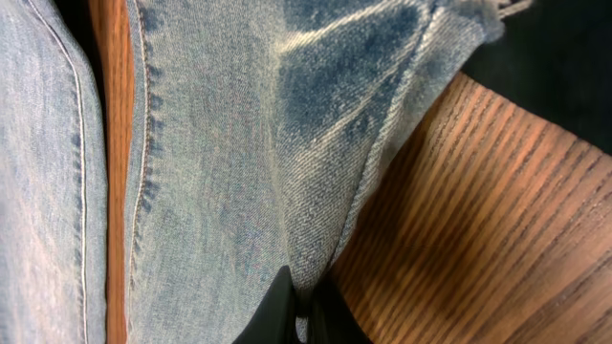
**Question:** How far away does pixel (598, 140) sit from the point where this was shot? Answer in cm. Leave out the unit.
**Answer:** 7.0

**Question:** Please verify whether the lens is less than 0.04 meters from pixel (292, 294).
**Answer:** no

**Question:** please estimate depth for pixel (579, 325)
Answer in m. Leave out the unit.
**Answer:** 0.082

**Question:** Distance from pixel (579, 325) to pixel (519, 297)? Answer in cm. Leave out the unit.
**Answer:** 1.4

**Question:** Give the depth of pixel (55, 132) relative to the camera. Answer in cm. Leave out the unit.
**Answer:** 19.7

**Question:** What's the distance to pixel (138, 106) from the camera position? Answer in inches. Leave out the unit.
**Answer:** 5.7

